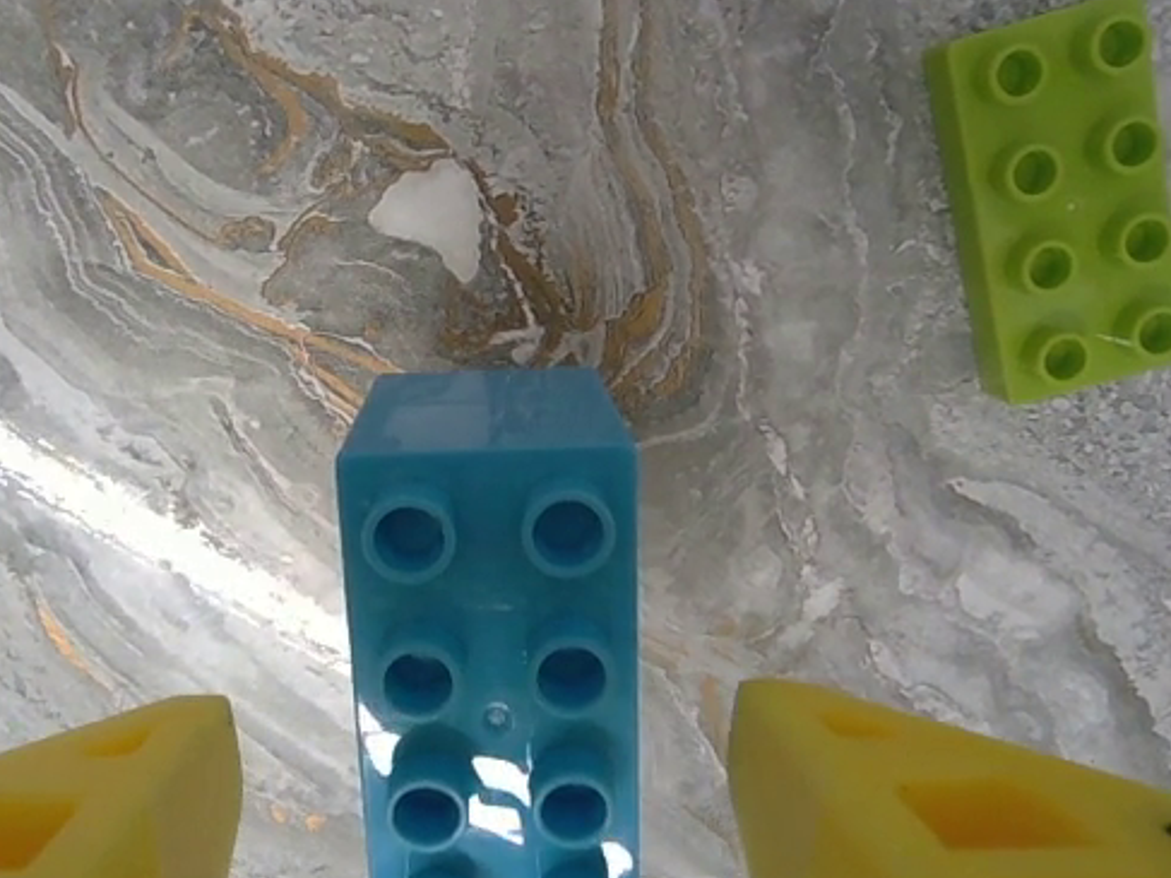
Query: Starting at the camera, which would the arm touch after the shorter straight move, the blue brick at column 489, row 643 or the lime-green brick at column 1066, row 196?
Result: the blue brick
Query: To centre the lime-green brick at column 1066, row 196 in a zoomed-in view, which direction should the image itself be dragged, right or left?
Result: left
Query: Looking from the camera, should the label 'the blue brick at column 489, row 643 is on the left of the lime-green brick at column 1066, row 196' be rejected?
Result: no
